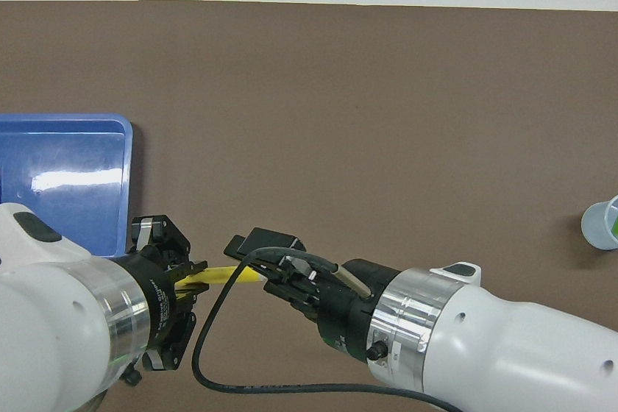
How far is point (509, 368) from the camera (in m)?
0.29
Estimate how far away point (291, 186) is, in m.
0.89
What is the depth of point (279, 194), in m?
0.88
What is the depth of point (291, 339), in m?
0.85
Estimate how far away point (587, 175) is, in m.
0.89
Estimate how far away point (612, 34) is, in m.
0.93
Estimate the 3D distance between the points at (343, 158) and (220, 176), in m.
0.22
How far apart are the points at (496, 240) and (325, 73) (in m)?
0.43
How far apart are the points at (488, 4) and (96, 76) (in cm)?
72.6
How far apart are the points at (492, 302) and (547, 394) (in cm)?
7.1
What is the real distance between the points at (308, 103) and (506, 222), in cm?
41.0
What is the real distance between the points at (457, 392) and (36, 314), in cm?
24.0
